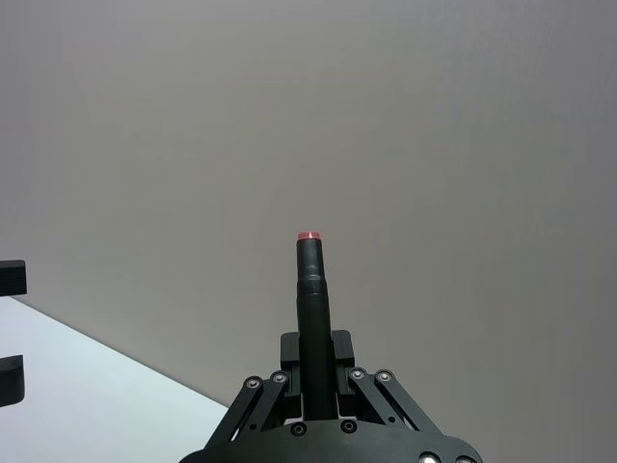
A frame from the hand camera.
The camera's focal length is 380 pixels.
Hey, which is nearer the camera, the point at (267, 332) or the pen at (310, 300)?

The pen at (310, 300).

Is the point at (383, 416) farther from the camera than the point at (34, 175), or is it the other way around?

The point at (34, 175).

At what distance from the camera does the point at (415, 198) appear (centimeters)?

29.5 centimeters.

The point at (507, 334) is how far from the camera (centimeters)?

27.2 centimeters.

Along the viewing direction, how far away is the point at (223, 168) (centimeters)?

37.5 centimeters.

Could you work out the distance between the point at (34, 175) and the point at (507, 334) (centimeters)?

57.5 centimeters.

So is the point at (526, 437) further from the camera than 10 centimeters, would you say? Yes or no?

Yes.

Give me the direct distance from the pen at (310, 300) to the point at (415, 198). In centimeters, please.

17.1 centimeters.

